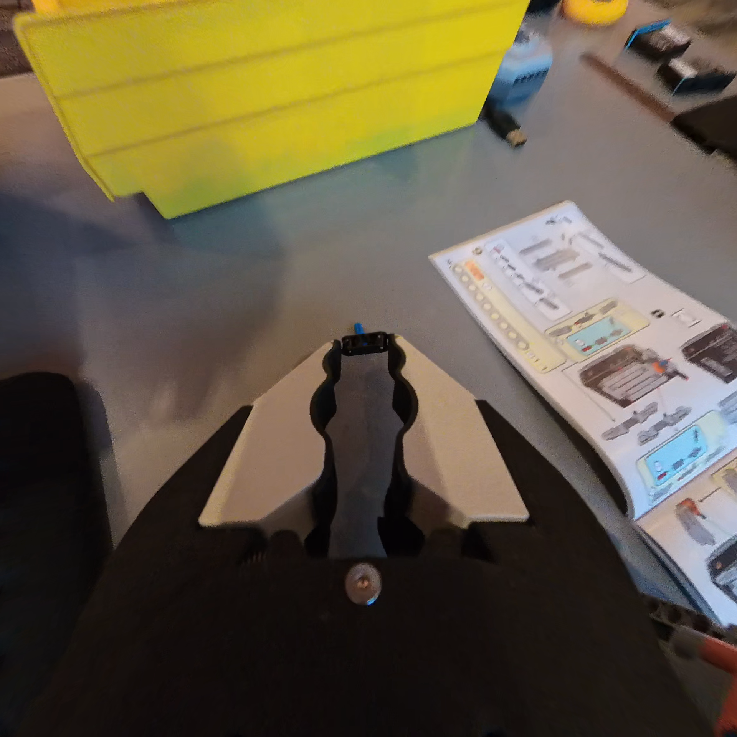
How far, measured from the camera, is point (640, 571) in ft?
0.464

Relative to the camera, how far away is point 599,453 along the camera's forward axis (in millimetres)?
148

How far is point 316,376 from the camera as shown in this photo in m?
0.107

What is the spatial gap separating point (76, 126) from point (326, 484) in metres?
0.204

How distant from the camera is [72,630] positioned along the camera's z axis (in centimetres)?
11.2

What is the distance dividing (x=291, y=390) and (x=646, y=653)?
0.093 m

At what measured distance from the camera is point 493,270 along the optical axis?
0.206m

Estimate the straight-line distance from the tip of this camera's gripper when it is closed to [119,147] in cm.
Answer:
16.4

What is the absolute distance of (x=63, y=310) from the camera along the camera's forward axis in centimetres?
18.1

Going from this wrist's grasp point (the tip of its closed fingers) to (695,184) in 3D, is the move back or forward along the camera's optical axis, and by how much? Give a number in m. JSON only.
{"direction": "forward", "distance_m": 0.097}

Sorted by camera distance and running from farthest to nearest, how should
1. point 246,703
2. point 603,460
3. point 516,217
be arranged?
point 516,217 → point 603,460 → point 246,703

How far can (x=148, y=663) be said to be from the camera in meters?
0.042

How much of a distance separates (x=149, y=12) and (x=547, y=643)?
0.232 meters

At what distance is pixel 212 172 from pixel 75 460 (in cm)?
17.8

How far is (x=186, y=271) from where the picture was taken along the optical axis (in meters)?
0.196

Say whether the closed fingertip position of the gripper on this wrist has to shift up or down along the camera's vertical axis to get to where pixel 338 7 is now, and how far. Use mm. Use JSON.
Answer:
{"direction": "up", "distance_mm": 166}

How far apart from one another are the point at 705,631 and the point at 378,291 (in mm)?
188

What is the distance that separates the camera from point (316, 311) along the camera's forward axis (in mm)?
189

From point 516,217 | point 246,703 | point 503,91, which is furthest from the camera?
point 503,91

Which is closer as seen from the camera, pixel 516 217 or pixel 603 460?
pixel 603 460

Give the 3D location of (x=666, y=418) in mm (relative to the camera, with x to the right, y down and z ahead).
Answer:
(148, 25, 153)

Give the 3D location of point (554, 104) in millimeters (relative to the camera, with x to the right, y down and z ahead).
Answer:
(172, -245, 287)

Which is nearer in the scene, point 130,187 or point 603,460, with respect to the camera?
point 603,460

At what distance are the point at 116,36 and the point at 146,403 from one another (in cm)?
15.9

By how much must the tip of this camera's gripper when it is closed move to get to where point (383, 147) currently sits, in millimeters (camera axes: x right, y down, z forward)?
(13, -160, 90)

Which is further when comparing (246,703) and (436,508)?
(436,508)

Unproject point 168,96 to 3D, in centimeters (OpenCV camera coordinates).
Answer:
(-9.9, -13.4, 15.3)
